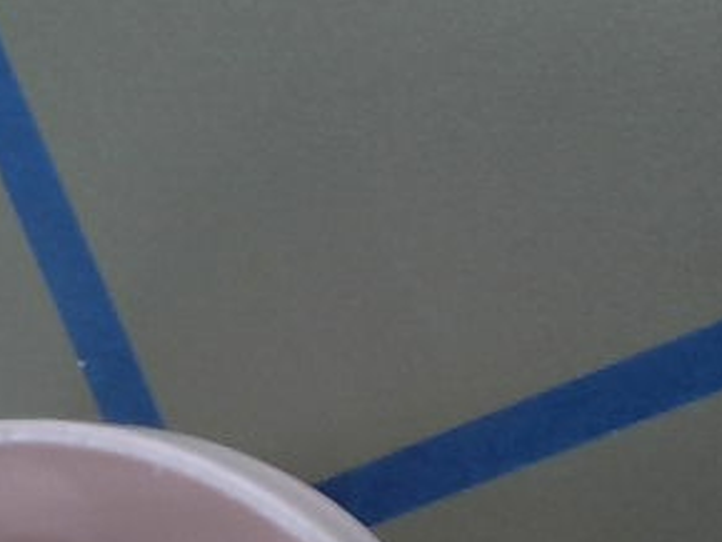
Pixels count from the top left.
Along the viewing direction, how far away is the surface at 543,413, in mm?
189 mm
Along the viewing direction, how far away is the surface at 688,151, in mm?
181 mm
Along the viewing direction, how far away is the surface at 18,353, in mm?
212 mm
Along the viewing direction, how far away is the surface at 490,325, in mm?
190 mm
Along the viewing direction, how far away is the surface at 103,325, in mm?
207 mm
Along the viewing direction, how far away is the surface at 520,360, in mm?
189 mm
